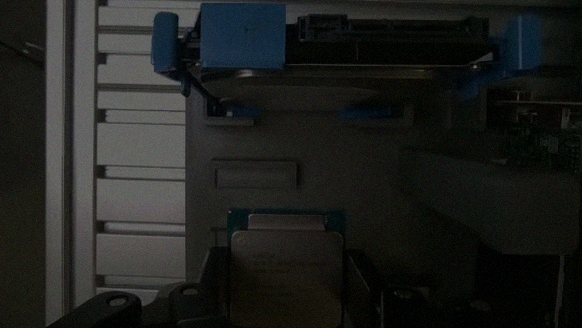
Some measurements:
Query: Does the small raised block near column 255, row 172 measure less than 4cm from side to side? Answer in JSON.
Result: {"estimate": true}
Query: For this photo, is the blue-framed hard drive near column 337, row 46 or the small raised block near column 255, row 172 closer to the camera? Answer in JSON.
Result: {"estimate": "blue-framed hard drive"}
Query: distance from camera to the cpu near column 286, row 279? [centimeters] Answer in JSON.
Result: {"estimate_cm": 14.6}
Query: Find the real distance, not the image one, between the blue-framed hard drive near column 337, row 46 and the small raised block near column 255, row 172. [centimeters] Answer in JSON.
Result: {"estimate_cm": 15.2}
